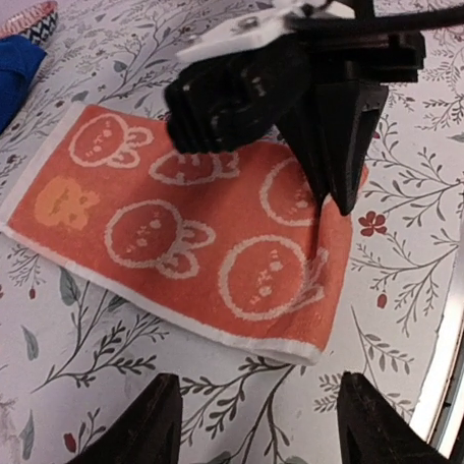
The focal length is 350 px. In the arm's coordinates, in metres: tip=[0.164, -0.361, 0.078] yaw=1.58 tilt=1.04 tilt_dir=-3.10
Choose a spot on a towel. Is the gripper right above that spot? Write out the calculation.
Towel: at (218, 242)
Going straight down, the gripper lands at: (270, 403)
Error right in the image ≈ -0.028 m
Error up in the image ≈ 0.086 m
Image right, in the arm's axes = (cos(yaw), sin(yaw)) = (cos(1.58), sin(1.58)) = (-0.009, 1.000)
Image up, in the arm's axes = (-sin(yaw), cos(yaw)) = (-1.000, -0.009)
Move = error right × image right + error up × image up = -0.028 × (-0.009, 1.000) + 0.086 × (-1.000, -0.009) = (-0.086, -0.029) m
Goal = tip + move = (0.164, -0.361) + (-0.086, -0.029) = (0.078, -0.390) m
Distance to move = √((-0.086)² + (-0.029)²) = 0.091 m
Lined up (within 0.02 m)? 0.091 ≥ 0.02, so no
